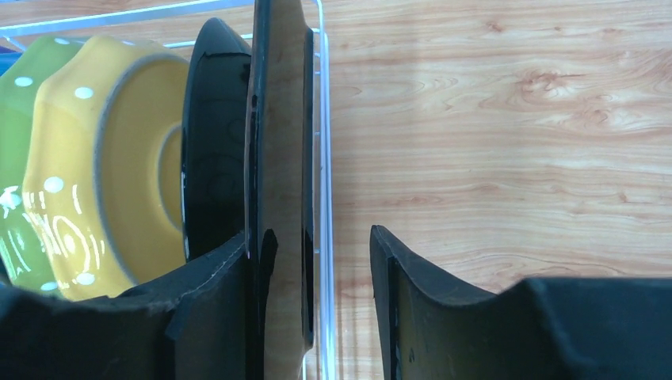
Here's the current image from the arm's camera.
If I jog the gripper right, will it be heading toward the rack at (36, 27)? no
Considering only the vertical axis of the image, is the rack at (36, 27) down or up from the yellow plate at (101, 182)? up
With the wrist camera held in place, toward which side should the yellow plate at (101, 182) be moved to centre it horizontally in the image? right
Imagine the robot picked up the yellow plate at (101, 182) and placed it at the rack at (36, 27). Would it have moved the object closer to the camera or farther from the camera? farther
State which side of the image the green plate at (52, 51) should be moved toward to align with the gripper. right
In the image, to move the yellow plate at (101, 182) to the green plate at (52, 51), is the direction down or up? up
